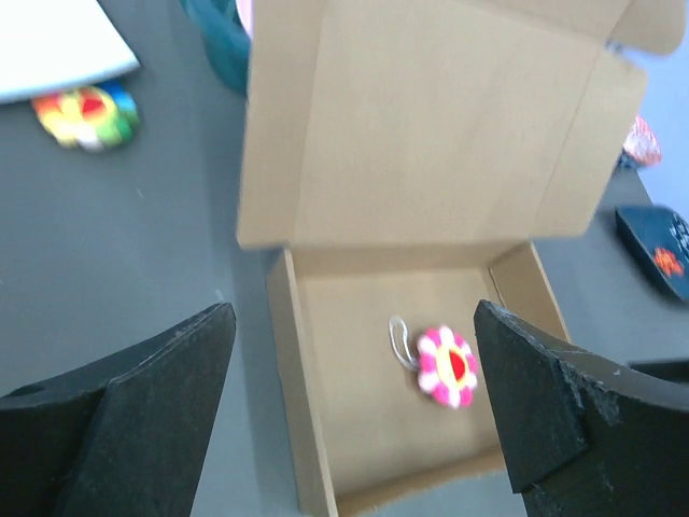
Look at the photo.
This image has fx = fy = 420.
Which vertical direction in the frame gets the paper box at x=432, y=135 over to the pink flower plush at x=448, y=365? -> down
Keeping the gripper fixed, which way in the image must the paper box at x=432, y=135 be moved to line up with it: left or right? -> left
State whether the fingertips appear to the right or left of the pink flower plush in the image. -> left
